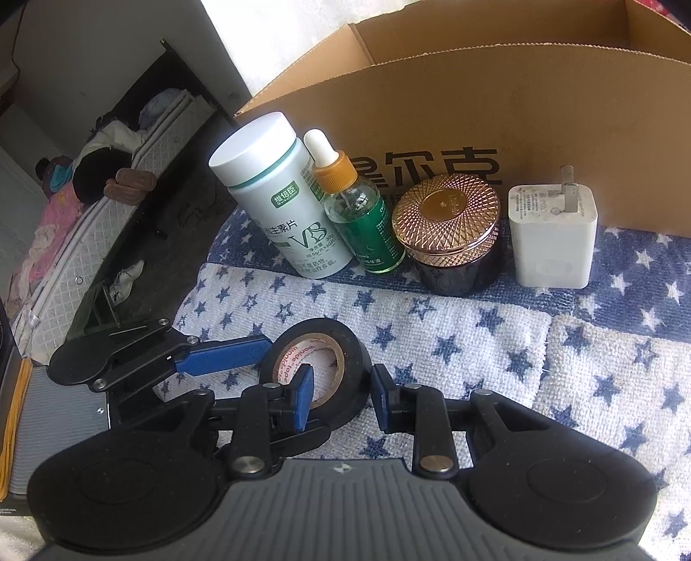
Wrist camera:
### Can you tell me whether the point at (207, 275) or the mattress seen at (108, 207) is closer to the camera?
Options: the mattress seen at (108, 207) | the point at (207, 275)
the point at (207, 275)

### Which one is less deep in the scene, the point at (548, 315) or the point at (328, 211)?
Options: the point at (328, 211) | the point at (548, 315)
the point at (548, 315)

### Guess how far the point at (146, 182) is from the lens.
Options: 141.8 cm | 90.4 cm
141.8 cm

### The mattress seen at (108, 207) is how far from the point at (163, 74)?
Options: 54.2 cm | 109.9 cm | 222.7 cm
109.9 cm

